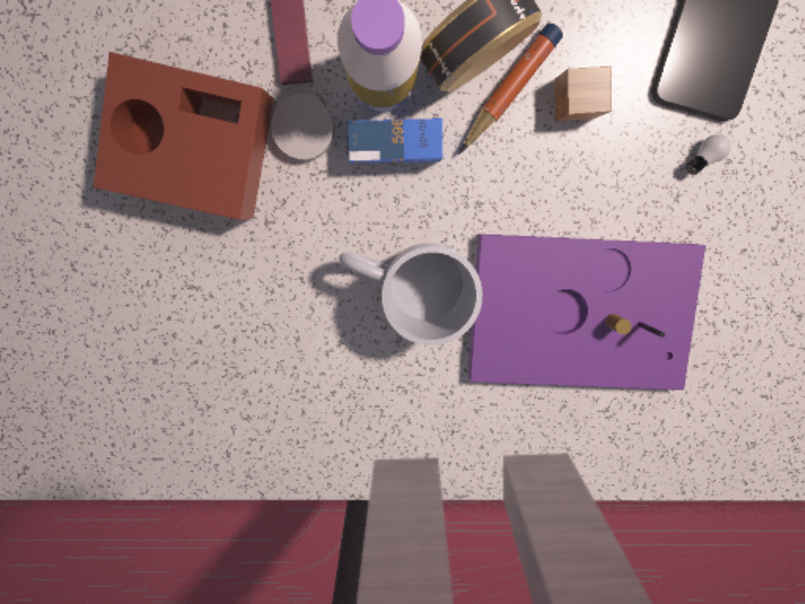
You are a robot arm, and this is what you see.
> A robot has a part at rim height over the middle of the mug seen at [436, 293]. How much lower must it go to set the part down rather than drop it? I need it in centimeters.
6.0
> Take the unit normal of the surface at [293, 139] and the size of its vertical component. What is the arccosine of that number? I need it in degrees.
0
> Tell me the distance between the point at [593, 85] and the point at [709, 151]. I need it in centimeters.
11.3
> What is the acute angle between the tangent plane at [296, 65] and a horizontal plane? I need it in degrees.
0
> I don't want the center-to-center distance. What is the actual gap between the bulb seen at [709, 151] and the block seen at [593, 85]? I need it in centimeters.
8.2
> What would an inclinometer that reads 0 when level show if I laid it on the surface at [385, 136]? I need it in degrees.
0
